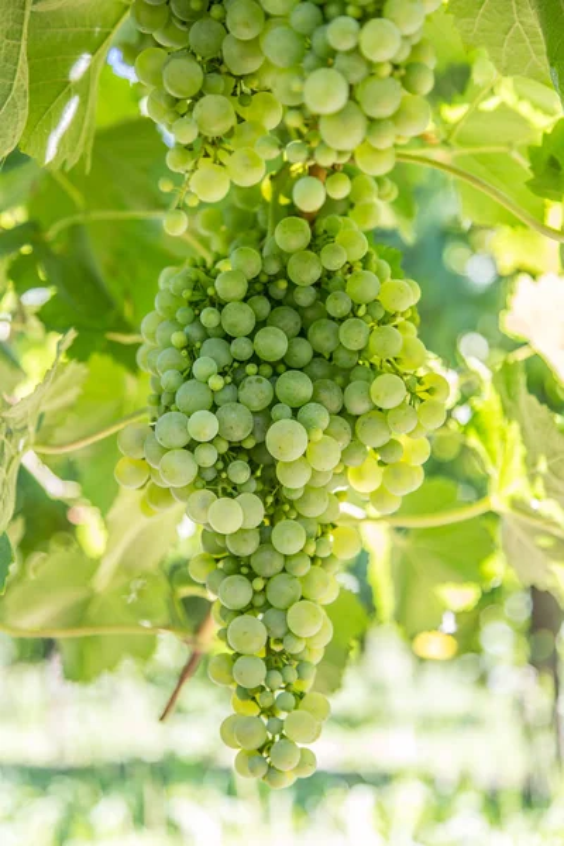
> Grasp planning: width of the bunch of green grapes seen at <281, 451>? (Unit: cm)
Measured across, the bunch of green grapes seen at <281, 451> comes to 9.8 cm.
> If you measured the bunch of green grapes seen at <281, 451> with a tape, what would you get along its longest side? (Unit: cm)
Taking its longest dimension, the bunch of green grapes seen at <281, 451> measures about 17.9 cm.
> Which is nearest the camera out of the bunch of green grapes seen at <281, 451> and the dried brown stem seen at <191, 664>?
From the camera's viewpoint, the closer of the bunch of green grapes seen at <281, 451> and the dried brown stem seen at <191, 664> is the bunch of green grapes.
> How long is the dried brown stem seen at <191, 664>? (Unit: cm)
The overall length of the dried brown stem seen at <191, 664> works out to 5.0 cm.
